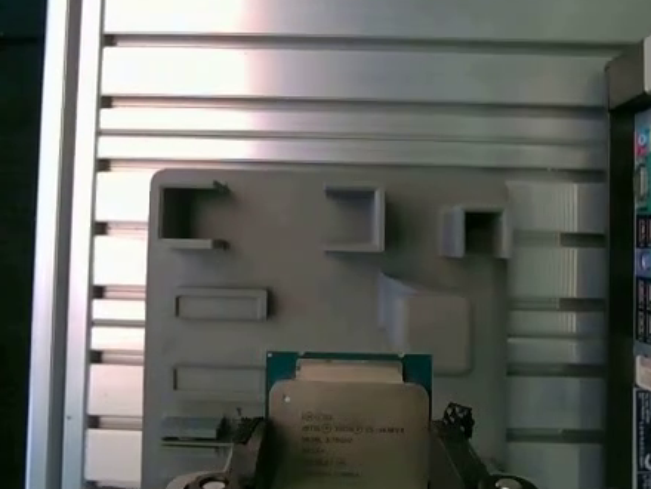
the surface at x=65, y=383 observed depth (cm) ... 36.7
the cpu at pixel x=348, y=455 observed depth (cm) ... 15.8
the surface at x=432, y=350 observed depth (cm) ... 21.7
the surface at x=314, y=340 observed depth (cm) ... 35.7
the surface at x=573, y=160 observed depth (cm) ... 36.2
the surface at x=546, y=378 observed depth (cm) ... 36.3
